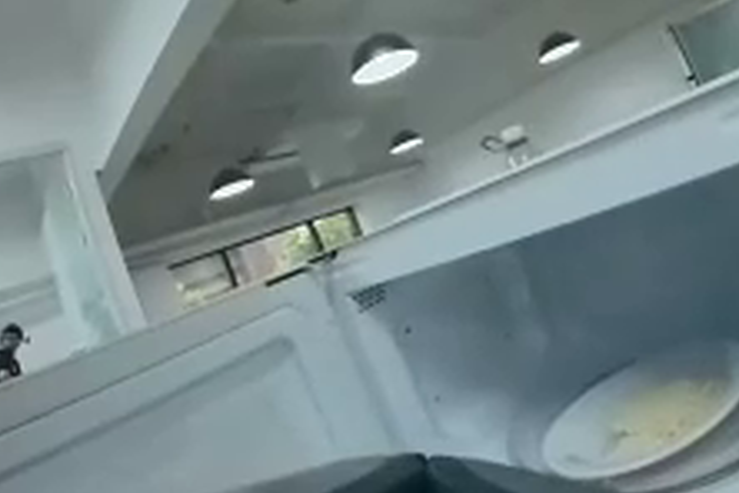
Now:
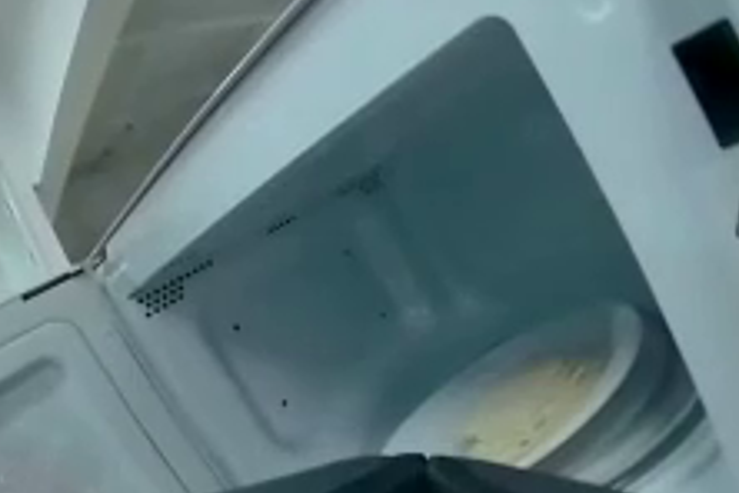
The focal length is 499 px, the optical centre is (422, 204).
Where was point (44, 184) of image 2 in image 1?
[106, 171]
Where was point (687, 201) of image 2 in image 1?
out of view
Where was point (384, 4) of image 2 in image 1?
[698, 133]
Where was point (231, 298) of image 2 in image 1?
[412, 304]
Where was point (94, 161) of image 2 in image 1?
[152, 154]
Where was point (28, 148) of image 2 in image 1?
[97, 135]
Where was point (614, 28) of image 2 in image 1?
out of view
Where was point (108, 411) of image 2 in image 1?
[318, 390]
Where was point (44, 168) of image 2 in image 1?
[110, 156]
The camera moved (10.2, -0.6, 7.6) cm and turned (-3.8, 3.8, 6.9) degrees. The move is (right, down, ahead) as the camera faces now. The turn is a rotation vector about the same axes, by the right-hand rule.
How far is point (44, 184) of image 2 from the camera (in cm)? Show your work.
In image 1: (106, 171)
Lens distortion: too large to triangulate
Depth ≈ 279.5 cm
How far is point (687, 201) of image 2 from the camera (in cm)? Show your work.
In image 1: out of view, so can't triangulate
Depth ≈ 9.2 cm
